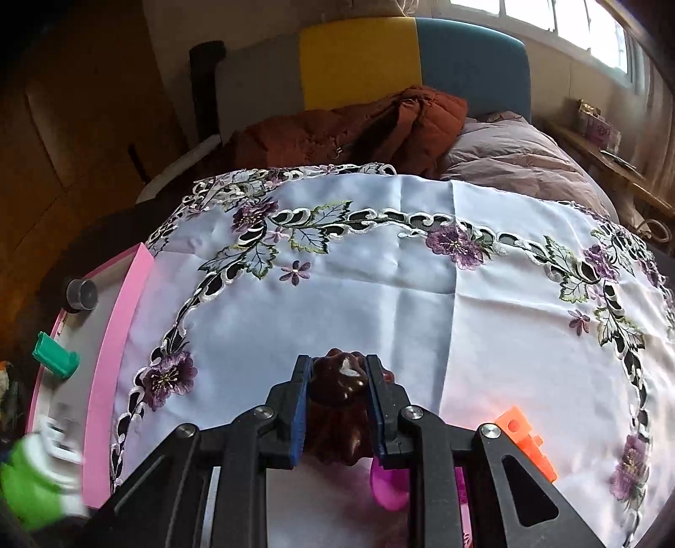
farther target (the spot at pixel (533, 174), the spot at pixel (511, 285))	spot at pixel (533, 174)
the spot at pixel (234, 340) distance from viewpoint (inches)	7.3
the spot at pixel (494, 101) z-depth (inches)	20.1
the spot at pixel (166, 324) depth value (inches)	8.1
depth offset the spot at pixel (228, 398) relative to the spot at pixel (279, 439) (inches)	3.4
